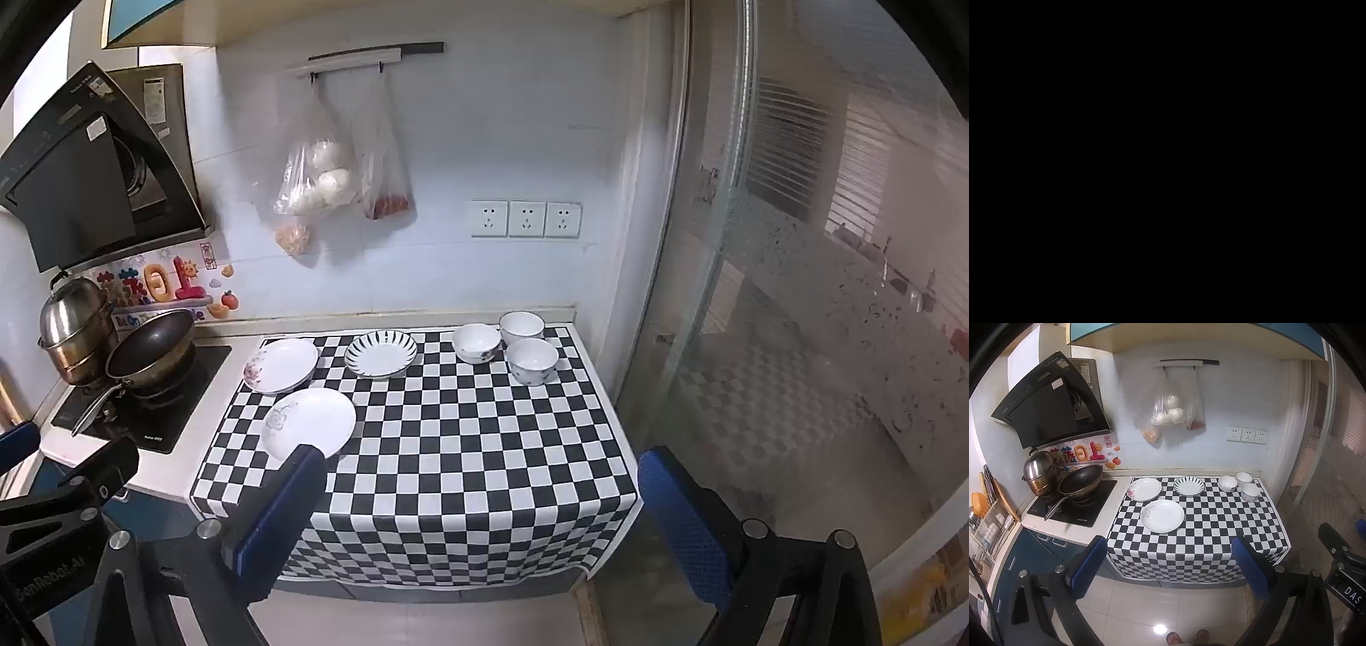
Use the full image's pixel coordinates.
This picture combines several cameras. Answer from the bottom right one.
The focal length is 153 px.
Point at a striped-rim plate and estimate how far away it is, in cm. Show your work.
Position in the image: (1189, 485)
Opposite edges: (1173, 486), (1204, 486)
Span in pixels = 1204 − 1173 = 31 px
Real span ≈ 18.5 cm
Depth = focal length × real span ÷ span in pixels = 153 × 18.5 ÷ 31 = 91.3 cm
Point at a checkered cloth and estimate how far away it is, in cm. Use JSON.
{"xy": [1217, 529], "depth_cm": 65.0}
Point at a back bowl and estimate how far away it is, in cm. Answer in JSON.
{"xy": [1244, 478], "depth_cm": 83.4}
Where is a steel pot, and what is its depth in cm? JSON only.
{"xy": [1041, 471], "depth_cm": 72.8}
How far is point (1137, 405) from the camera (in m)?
0.72
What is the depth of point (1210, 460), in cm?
90.4
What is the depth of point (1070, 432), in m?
0.62
